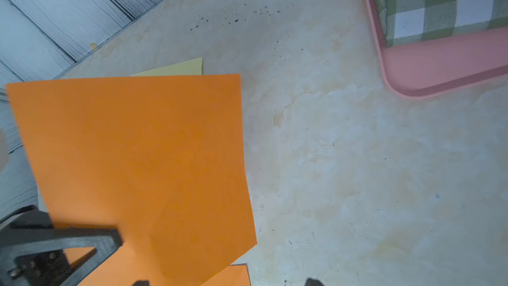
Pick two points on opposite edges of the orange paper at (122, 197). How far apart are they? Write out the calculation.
Real size: about 15.3 cm
Edges: (46, 205), (246, 185)
Size in the image = sqrt((246 - 46)^2 + (205 - 185)^2) = 201 px
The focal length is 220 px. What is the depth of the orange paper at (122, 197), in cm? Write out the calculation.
Distance from the camera = focal length * real size / size in the image = 220 * 15.3 / 201 = 16.7 cm
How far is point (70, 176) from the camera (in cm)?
14.4
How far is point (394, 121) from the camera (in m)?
0.260
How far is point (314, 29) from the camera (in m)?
0.303
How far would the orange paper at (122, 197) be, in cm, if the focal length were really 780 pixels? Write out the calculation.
Distance from the camera = focal length * real size / size in the image = 780 * 15.3 / 201 = 59.4 cm
